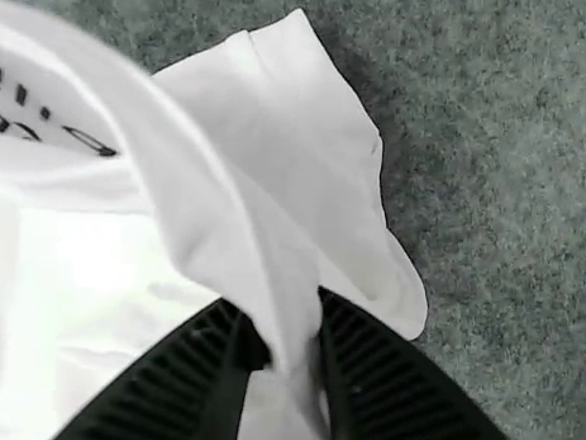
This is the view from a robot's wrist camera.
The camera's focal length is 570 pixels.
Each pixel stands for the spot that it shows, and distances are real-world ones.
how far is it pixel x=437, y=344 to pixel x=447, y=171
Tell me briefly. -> As the crow flies, pixel x=437, y=344 to pixel x=447, y=171 is 6.3 centimetres.
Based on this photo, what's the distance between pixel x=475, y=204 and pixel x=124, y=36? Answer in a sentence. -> Taking depth into account, pixel x=475, y=204 and pixel x=124, y=36 are 13.5 centimetres apart.
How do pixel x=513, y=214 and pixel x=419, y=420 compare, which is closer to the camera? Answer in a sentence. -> Between pixel x=513, y=214 and pixel x=419, y=420, the one that comes first in depth is pixel x=419, y=420.
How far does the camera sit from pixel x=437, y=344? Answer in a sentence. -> Relative to the camera, pixel x=437, y=344 sits at a depth of 21.2 centimetres.
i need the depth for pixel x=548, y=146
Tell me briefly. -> Pixel x=548, y=146 is at a depth of 20.4 centimetres.
